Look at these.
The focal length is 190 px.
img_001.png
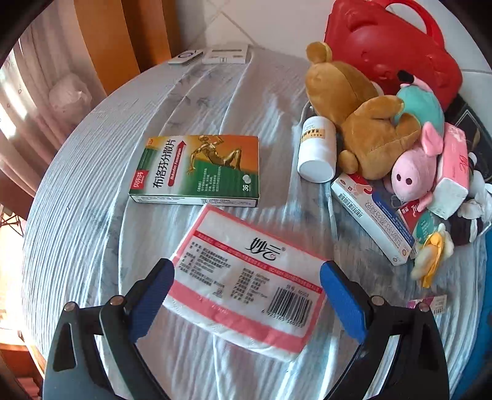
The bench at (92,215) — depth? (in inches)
7.4
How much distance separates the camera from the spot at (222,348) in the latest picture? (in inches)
5.2
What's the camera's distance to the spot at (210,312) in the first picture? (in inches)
5.1
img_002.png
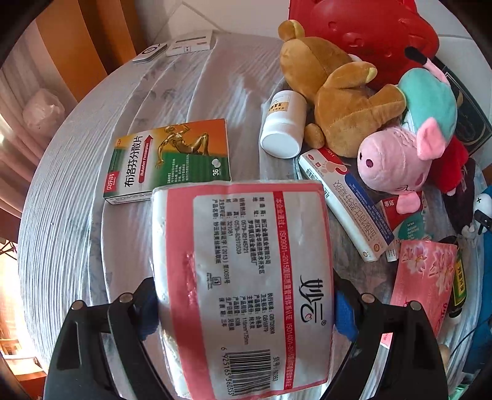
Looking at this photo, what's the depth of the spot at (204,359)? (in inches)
2.9
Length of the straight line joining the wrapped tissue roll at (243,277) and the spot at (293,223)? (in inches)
1.4
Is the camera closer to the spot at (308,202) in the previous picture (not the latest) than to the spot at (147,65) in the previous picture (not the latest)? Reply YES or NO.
YES
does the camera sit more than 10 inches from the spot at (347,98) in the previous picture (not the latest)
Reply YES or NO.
NO
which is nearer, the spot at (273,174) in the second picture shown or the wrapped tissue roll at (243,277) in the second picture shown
wrapped tissue roll at (243,277) in the second picture shown
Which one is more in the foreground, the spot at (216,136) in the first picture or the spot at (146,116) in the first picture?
spot at (216,136) in the first picture
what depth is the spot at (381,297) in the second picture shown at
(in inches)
5.3
